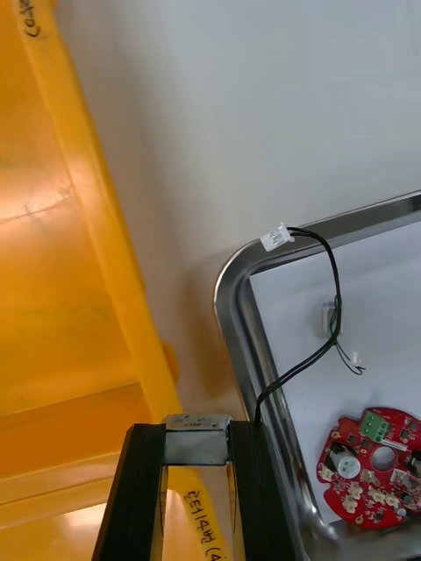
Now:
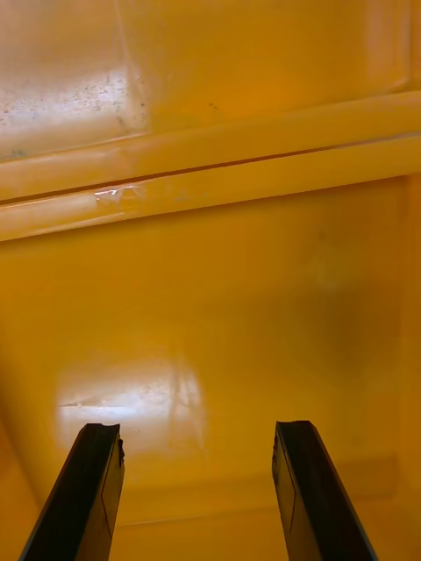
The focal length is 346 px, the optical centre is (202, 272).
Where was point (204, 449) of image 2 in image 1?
out of view
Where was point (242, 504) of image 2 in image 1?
out of view
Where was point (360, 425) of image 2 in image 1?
out of view
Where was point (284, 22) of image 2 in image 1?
[56, 345]
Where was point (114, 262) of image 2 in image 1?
out of view
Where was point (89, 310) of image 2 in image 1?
out of view
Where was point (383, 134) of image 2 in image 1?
[80, 483]
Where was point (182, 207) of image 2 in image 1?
out of view
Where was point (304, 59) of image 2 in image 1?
[77, 365]
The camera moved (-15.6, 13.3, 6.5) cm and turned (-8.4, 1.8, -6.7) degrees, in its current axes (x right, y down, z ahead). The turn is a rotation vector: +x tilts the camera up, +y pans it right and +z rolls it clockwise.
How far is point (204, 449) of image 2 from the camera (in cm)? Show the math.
Same point in image 1: out of view, so can't triangulate
Depth by eye: about 26.9 cm
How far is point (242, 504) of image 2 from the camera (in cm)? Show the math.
Same point in image 1: out of view, so can't triangulate
Depth by eye: about 28.9 cm
